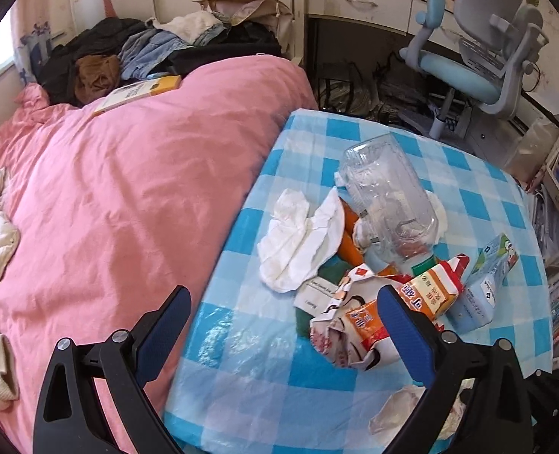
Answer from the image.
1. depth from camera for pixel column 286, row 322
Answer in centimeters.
18.4
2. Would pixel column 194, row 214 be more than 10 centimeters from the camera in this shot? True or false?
true
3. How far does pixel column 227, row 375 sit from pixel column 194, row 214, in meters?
0.155
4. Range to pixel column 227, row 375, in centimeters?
15.6
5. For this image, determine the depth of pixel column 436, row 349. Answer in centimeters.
5.8
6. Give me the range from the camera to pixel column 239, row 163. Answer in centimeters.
28.2
